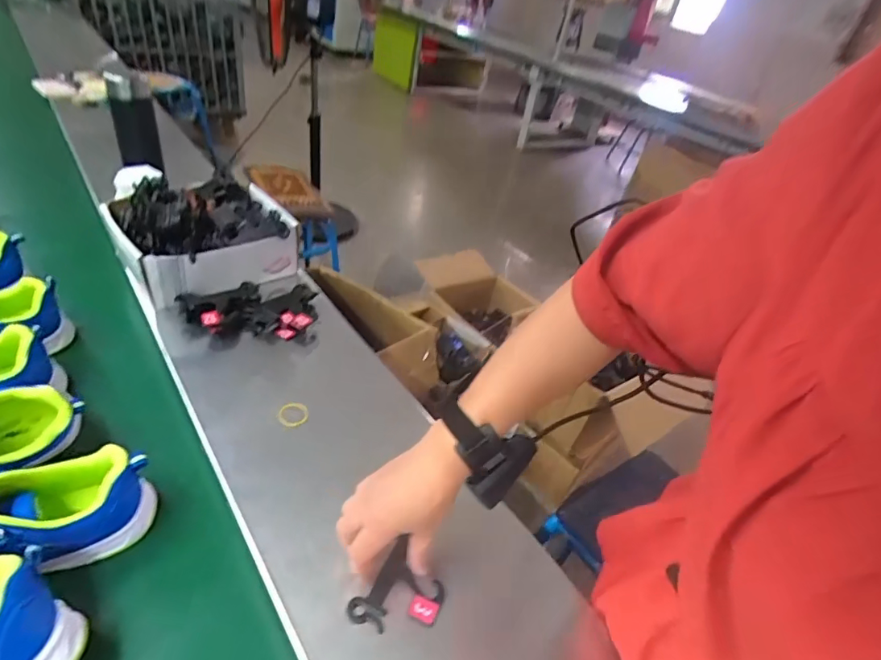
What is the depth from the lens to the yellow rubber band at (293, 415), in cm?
58.8
